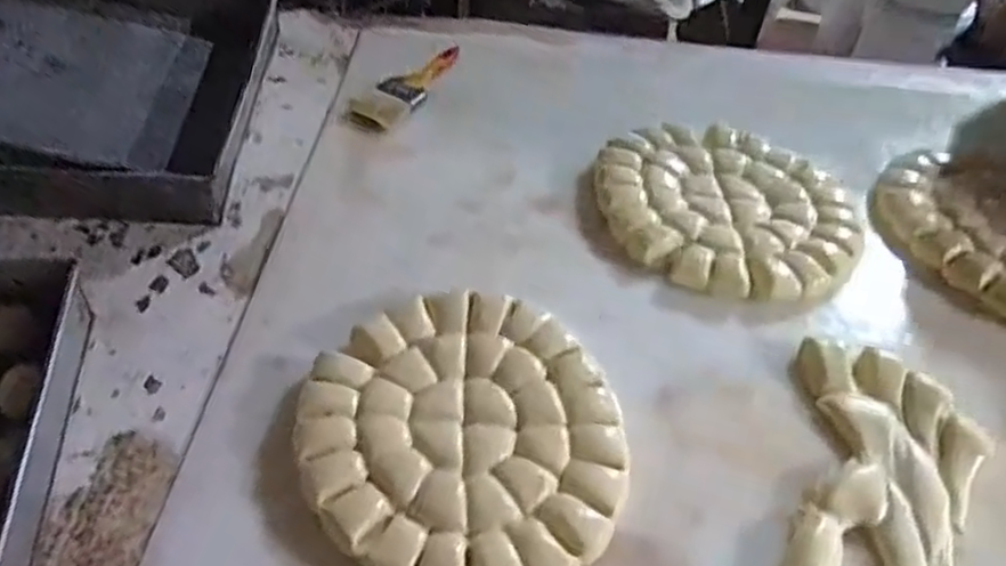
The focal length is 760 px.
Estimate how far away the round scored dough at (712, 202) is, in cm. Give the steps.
Edges: (593, 169), (862, 254)
Real size ≈ 31.0 cm
Size in pixels = √((862 − 593)² + (254 − 169)²) = 282 px
Depth = focal length × real size / size in pixels = 760 × 31.0 / 282 = 83.5 cm
